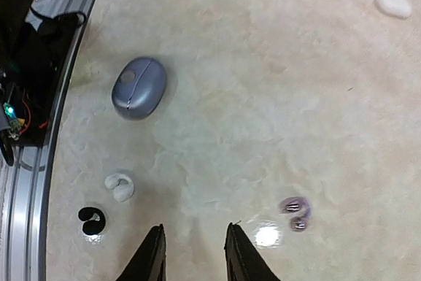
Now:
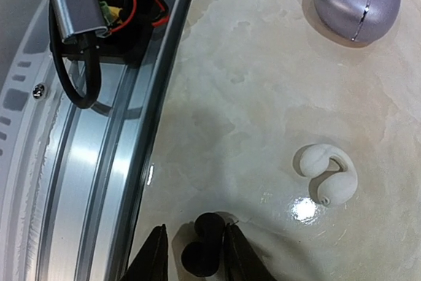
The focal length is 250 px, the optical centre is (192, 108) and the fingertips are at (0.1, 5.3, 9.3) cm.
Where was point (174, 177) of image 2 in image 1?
[59, 197]
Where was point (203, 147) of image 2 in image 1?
[70, 181]
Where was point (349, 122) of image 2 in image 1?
[133, 160]
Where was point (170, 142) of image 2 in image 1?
[57, 181]
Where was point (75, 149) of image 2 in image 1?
[18, 190]
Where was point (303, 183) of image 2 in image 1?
[110, 192]
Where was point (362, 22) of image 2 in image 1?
[128, 110]
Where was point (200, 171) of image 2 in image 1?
[69, 192]
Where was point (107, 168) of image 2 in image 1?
[33, 197]
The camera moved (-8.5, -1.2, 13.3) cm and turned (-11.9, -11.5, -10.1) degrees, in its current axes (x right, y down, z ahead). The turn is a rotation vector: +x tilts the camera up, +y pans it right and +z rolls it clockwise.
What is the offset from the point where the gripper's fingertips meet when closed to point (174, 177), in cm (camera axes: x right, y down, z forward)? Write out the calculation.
Same point in image 1: (59, 197)
Lens distortion: too large to triangulate
Estimated depth ~ 11.0 cm
Right of the camera = (x - centre x) * depth / focal length = (174 - 192) * 11.0 / 250 = -0.8 cm
Down from the camera = (y - centre y) * depth / focal length = (177 - 108) * 11.0 / 250 = 3.0 cm
From the fingertips = (right, down, depth) - fingertips = (-0.8, 3.0, 11.0) - (0.1, 5.3, 9.3) = (-0.9, -2.3, 1.7) cm
Is that point where the fingertips would close? no
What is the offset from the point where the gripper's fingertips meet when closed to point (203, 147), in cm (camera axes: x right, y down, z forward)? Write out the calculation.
Same point in image 1: (70, 181)
Lens distortion: too large to triangulate
Estimated depth ~ 11.1 cm
Right of the camera = (x - centre x) * depth / focal length = (203 - 192) * 11.1 / 250 = 0.5 cm
Down from the camera = (y - centre y) * depth / focal length = (147 - 108) * 11.1 / 250 = 1.7 cm
From the fingertips = (right, down, depth) - fingertips = (0.5, 1.7, 11.1) - (0.1, 5.3, 9.3) = (0.4, -3.6, 1.8) cm
Is that point where the fingertips would close? no
